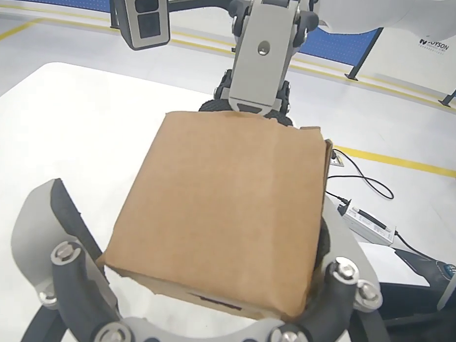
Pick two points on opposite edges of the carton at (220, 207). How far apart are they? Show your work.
Physical span ≈ 7.5 cm
Opposite edges: (131, 187), (319, 231)
Apparent span = √((319 − 131)² + (231 − 187)²) = 193 px
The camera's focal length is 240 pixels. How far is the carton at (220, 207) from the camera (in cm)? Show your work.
Distance = focal length × physical span / apparent span = 240 × 7.5 / 193 = 9.3 cm
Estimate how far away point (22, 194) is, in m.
0.283
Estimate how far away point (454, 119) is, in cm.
249.9
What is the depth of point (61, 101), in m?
0.429
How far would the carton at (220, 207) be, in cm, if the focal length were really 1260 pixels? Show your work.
Distance = focal length × physical span / apparent span = 1260 × 7.5 / 193 = 49.0 cm
